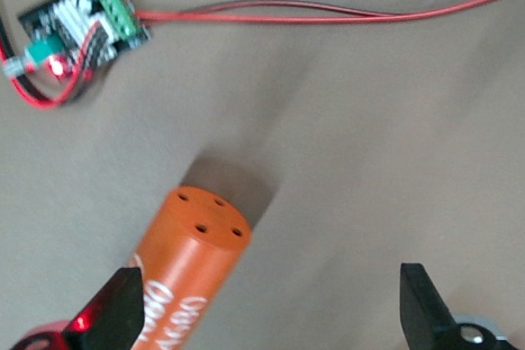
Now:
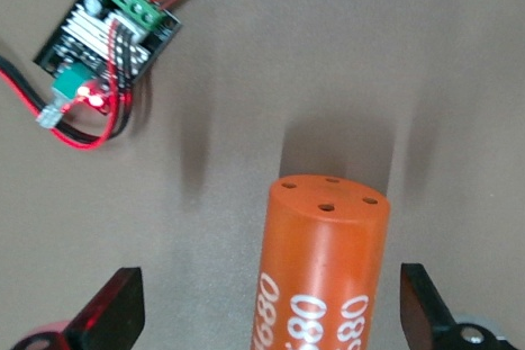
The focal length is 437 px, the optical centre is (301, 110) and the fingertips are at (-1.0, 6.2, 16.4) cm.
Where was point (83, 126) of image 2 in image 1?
[40, 83]
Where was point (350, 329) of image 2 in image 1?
[183, 317]
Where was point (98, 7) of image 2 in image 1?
[88, 6]
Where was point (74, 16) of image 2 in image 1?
[66, 0]
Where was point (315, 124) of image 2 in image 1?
[224, 153]
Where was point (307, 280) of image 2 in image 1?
[165, 273]
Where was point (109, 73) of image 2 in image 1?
[78, 54]
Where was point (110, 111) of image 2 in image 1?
[68, 83]
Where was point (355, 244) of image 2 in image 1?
[211, 261]
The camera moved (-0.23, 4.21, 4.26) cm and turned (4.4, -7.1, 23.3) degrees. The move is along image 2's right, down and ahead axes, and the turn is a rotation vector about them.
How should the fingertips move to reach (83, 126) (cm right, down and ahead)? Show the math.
Same point in image 1: (40, 83)
Lens distortion: small
Without the rotation = (40, 83) rotated by (-4.4, 7.1, -23.3) degrees = (122, 205)
Parallax in y = 205 - 126 = 79 px
Pixels from centre = 205 - 110 = 95 px
Depth = (focal length * move down - pixels from centre * move ahead) / parallax = (437 * 4.21 - 95 * 4.26) / 79 = (1839.77 - 404.7) / 79 = 1435.07 / 79 = 18.2 cm
Right of the camera = (x - centre x) * depth / focal length = (83 - 301) * 18.2 / 437 = -9.1 cm
Down from the camera = (y - centre y) * depth / focal length = (126 - 110) * 18.2 / 437 = 0.7 cm
Offset = (right, down, depth) - fingertips = (-9.1, 0.7, 18.2) - (-1.0, 6.2, 16.4) = (-8.1, -5.5, 1.8) cm
Between the fingers? no
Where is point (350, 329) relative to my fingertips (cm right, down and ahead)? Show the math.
Same point in image 1: (183, 317)
Lens distortion: small
Without the rotation = (183, 317) rotated by (-4.4, 7.1, -23.3) degrees = (334, 376)
Parallax in y = 376 - 329 = 47 px
Pixels from centre = 376 - 110 = 266 px
Depth = (focal length * move down - pixels from centre * move ahead) / parallax = (437 * 4.21 - 266 * 4.26) / 47 = (1839.77 - 1133.16) / 47 = 706.61 / 47 = 15.0 cm
Right of the camera = (x - centre x) * depth / focal length = (350 - 301) * 15.0 / 437 = 1.7 cm
Down from the camera = (y - centre y) * depth / focal length = (329 - 110) * 15.0 / 437 = 7.5 cm
Offset = (right, down, depth) - fingertips = (1.7, 7.5, 15.0) - (-1.0, 6.2, 16.4) = (2.7, 1.3, -1.4) cm
Between the fingers? maybe
